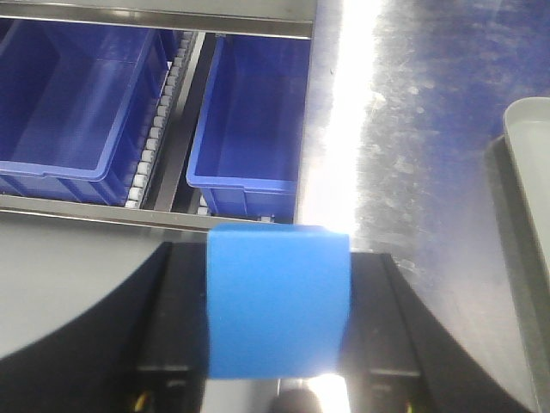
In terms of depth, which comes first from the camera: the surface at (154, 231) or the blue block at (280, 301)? Looks like the blue block at (280, 301).
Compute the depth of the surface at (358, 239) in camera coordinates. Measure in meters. 0.269 meters, roughly.
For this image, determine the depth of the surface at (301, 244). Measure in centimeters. Maybe 9.5 centimeters.
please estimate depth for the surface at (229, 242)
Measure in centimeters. Somewhere near 9.5 centimeters.
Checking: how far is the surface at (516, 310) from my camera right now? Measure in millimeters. Roughly 244 millimeters from the viewpoint.
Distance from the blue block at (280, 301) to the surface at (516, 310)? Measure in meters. Looks like 0.208 meters.
